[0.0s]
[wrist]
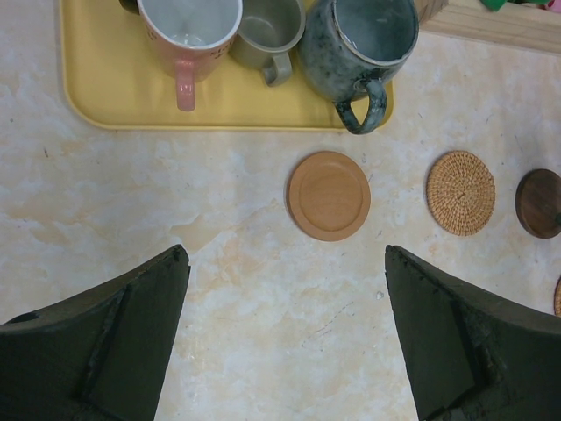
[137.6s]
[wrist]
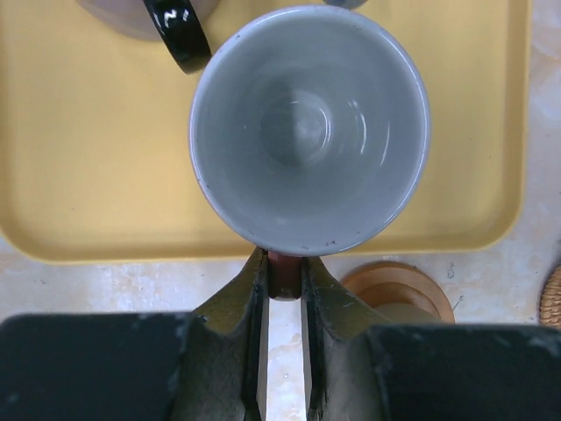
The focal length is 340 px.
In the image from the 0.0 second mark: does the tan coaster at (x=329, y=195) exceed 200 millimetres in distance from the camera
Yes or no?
yes
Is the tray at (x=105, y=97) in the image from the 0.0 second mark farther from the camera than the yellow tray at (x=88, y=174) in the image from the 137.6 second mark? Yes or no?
yes
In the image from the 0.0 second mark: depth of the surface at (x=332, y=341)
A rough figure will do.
344 millimetres
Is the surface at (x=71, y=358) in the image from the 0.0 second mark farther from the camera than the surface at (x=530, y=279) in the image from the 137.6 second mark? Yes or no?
no
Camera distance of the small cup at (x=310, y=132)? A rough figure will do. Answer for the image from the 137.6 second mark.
131 millimetres
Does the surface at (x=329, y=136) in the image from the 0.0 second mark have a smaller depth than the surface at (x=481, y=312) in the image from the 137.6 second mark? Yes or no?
no
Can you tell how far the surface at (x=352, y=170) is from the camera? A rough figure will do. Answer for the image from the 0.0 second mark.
351 millimetres
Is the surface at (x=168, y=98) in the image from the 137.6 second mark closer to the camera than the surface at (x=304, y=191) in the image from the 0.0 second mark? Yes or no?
yes
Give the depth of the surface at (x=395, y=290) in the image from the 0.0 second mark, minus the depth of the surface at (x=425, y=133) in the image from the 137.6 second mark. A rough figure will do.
40 millimetres
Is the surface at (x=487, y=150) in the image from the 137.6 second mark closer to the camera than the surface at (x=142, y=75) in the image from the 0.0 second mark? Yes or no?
yes
